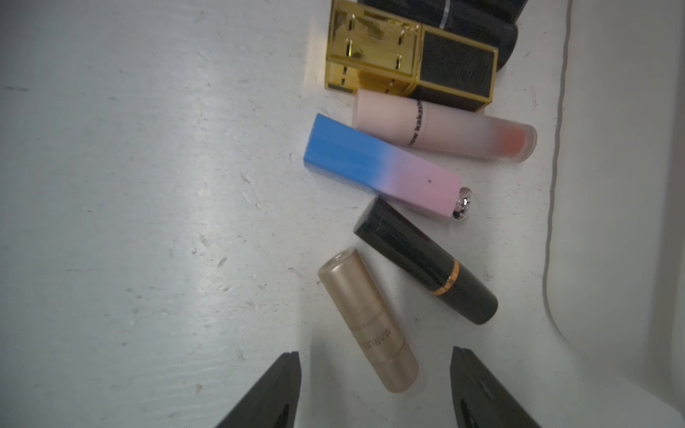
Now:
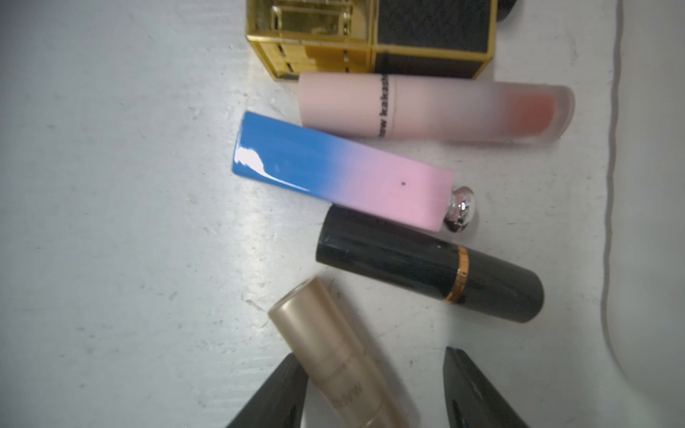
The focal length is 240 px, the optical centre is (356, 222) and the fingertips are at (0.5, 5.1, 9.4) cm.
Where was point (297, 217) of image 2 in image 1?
[336, 201]
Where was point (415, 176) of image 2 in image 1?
[437, 176]
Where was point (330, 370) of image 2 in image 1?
[366, 319]
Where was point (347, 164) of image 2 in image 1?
[391, 163]
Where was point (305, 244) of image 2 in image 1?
[341, 223]
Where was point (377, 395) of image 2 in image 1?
[400, 339]
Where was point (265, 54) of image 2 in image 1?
[329, 70]
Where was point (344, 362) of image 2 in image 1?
[376, 314]
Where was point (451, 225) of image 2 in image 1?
[456, 214]
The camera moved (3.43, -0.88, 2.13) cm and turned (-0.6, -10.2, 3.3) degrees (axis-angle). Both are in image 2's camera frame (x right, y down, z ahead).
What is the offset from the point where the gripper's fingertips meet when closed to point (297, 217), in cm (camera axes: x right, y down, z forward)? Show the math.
In image 1: (336, 201)
Lens distortion: small
With the camera's turn undone = (336, 201) rotated by (0.6, 10.2, -3.3) degrees = (378, 198)
Parallax in x = 378 − 297 = 81 px
Pixels from centre = 378 − 356 = 22 px
Depth = (focal length × move right − pixels from centre × move ahead) / parallax = (240 × 3.43 − 22 × 2.13) / 81 = (823.2 − 46.86) / 81 = 776.34 / 81 = 9.6 cm
Right of the camera = (x − centre x) × depth / focal length = (297 − 356) × 9.6 / 240 = -2.4 cm
Down from the camera = (y − centre y) × depth / focal length = (217 − 222) × 9.6 / 240 = -0.2 cm
From the fingertips = (right, down, depth) − fingertips = (-2.4, -0.2, 9.6) − (0.5, 5.1, 9.4) = (-2.9, -5.3, 0.2) cm
Between the fingers? no
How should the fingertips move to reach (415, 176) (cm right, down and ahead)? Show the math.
In image 1: (437, 176)
Lens distortion: small
With the camera's turn undone = (437, 176) rotated by (0.6, 10.2, -3.3) degrees = (485, 163)
Parallax in x = 485 − 415 = 70 px
Pixels from centre = 485 − 356 = 129 px
Depth = (focal length × move right − pixels from centre × move ahead) / parallax = (240 × 3.43 − 129 × 2.13) / 70 = (823.2 − 274.77) / 70 = 548.43 / 70 = 7.8 cm
Right of the camera = (x − centre x) × depth / focal length = (415 − 356) × 7.8 / 240 = 1.9 cm
Down from the camera = (y − centre y) × depth / focal length = (176 − 222) × 7.8 / 240 = -1.5 cm
From the fingertips = (right, down, depth) − fingertips = (1.9, -1.5, 7.8) − (0.5, 5.1, 9.4) = (1.4, -6.6, -1.6) cm
Between the fingers? no
